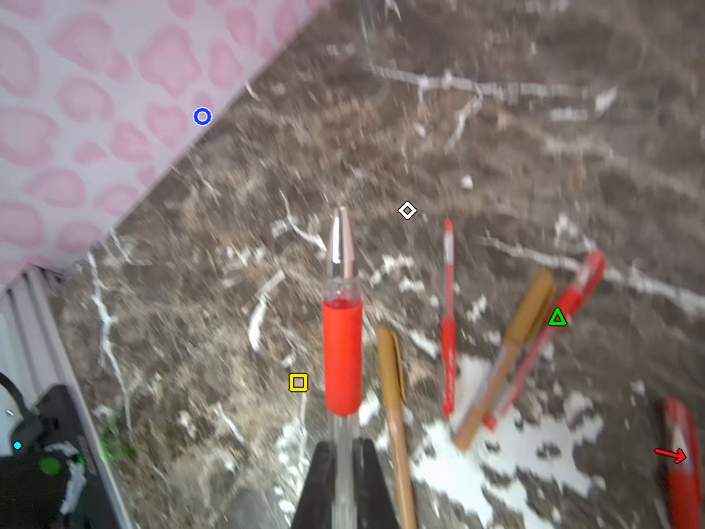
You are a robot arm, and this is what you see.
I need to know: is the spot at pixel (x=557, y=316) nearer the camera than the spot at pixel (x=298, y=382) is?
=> Yes
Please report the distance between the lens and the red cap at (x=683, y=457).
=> Approximately 18.2 cm
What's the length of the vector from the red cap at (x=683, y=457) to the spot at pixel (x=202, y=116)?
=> Approximately 65.6 cm
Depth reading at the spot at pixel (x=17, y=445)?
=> Approximately 29.4 cm
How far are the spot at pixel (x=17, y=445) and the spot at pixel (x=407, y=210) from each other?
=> Approximately 46.3 cm
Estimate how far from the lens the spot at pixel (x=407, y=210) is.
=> Approximately 29.6 cm
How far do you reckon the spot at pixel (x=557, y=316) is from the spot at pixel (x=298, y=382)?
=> Approximately 21.0 cm
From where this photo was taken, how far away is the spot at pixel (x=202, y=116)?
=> Approximately 50.4 cm
